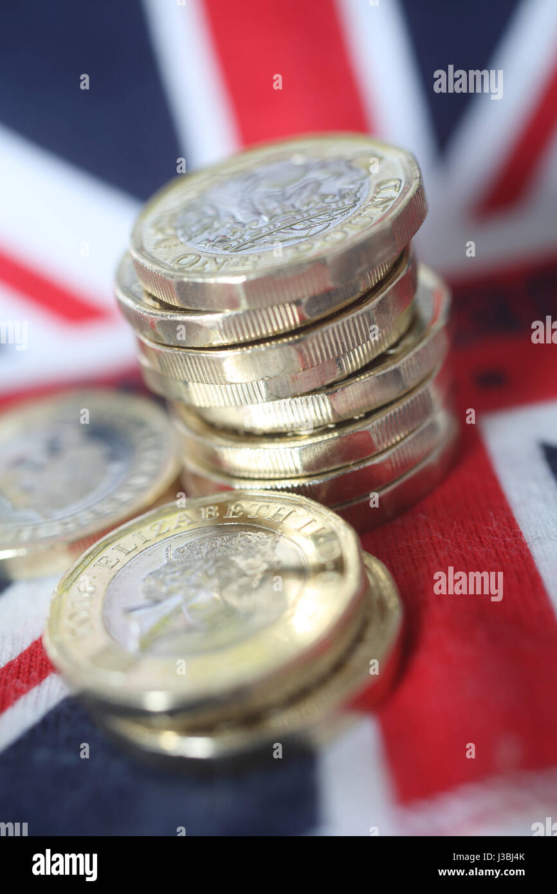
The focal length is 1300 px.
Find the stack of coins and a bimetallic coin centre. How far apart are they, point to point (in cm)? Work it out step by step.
Stack of coins: at (296, 325), depth ≈ 9.6 cm
Bimetallic coin centre: at (203, 591), depth ≈ 9.4 cm
Offset across the image ≈ 2.1 cm
Depth offset = 9.6 − 9.4 = 0.2 cm
Total distance = √(offset across the image² + depth offset²) = √(2.1² + 0.2²) = 2.1 cm
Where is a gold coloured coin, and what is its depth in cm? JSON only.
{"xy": [208, 606], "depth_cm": 9.2}
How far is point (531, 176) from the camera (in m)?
0.139
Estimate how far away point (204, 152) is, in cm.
13.7
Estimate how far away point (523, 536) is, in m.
0.102
